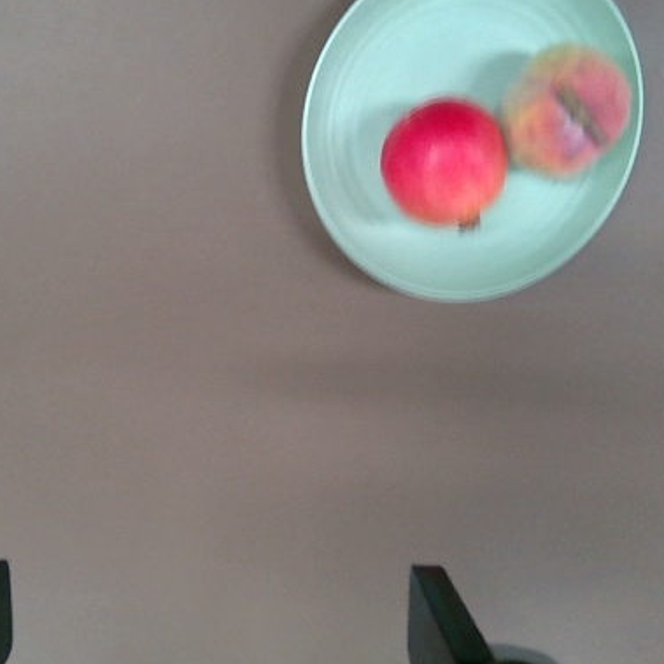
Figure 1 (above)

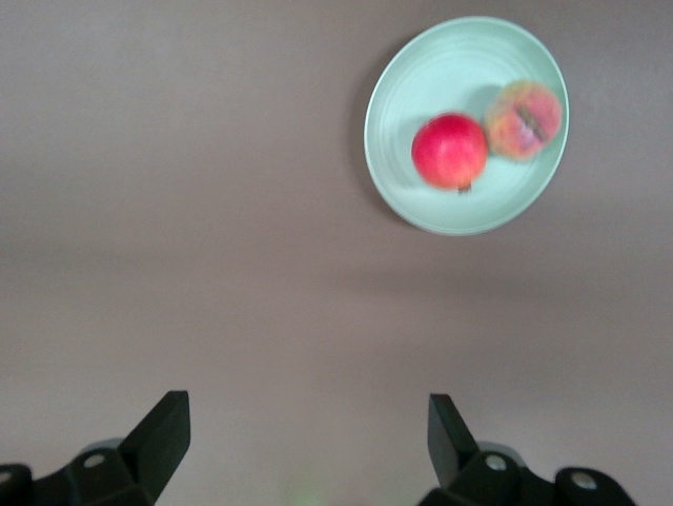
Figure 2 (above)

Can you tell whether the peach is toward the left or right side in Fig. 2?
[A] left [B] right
B
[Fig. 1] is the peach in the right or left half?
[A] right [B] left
A
